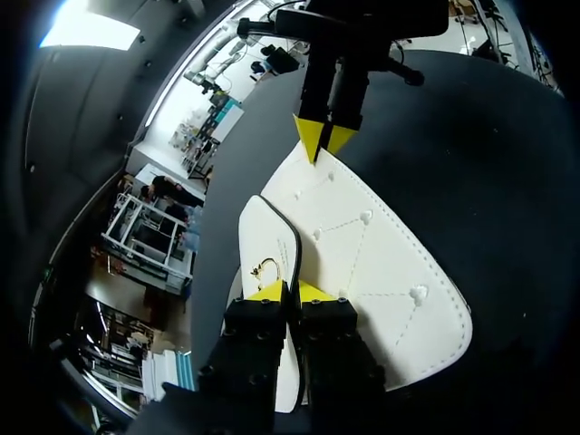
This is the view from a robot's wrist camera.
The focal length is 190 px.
- point (x=208, y=323) distance to camera: 0.282 m
- point (x=183, y=180)/point (x=294, y=244) closer to camera: point (x=294, y=244)
- point (x=359, y=257) observed depth: 0.096 m
